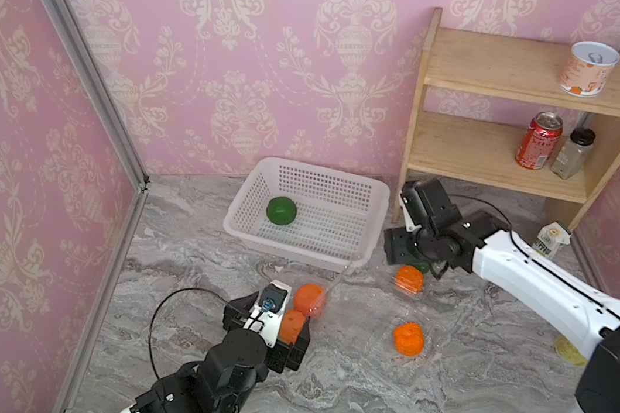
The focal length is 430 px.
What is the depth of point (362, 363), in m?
0.90
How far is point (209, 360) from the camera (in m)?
0.53
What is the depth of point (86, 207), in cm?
101.2
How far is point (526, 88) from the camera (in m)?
0.77
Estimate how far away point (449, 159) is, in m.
0.97
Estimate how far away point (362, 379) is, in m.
0.88
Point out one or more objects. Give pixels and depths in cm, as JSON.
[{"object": "white orange paper cup", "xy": [587, 73], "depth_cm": 72.4}, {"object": "red soda can", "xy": [537, 144], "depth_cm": 88.5}, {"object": "glass jar black lid", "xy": [569, 164], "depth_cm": 89.8}, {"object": "wooden two-tier shelf", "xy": [526, 74], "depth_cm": 80.2}]
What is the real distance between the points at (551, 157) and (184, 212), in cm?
89.2
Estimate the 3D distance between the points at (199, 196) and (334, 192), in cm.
37.2
